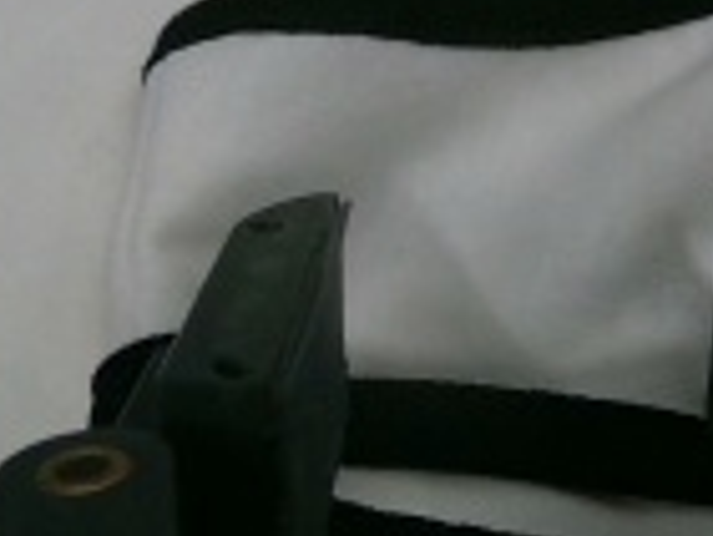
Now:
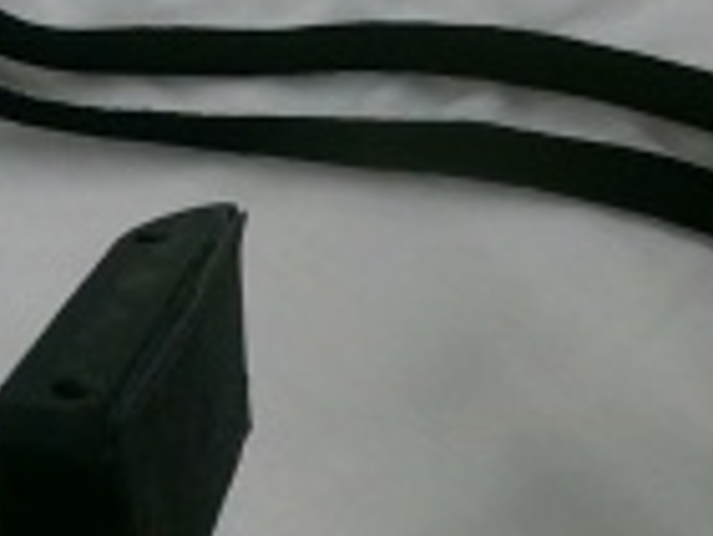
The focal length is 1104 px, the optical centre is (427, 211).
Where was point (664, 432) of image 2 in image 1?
out of view
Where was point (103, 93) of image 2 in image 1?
[491, 504]
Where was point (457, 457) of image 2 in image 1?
out of view
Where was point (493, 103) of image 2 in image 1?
out of view
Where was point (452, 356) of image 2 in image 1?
out of view
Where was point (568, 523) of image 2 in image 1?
out of view
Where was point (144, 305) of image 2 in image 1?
on the gripper
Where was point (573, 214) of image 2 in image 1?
out of view
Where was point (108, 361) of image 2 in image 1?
on the gripper
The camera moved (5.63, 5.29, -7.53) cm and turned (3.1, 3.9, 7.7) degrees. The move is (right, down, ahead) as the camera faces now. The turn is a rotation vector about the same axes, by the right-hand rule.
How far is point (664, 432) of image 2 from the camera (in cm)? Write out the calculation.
In image 1: out of view, so can't triangulate
Depth ~ 15.5 cm
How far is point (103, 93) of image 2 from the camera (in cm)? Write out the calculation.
In image 1: (491, 504)
Lens distortion: small
With the camera's turn undone = (491, 504) rotated by (-3.1, -3.9, -7.7) degrees = (460, 561)
Shift in y = 561 - 93 = 468 px
Pixels from centre = 561 - 211 = 350 px
Depth = (focal length * move down - pixels from centre * move ahead) / shift = (1104 * 5.29 - 350 * (-7.53)) / 468 = (5840.16 - (-2635.5)) / 468 = 8475.66 / 468 = 18.1 cm
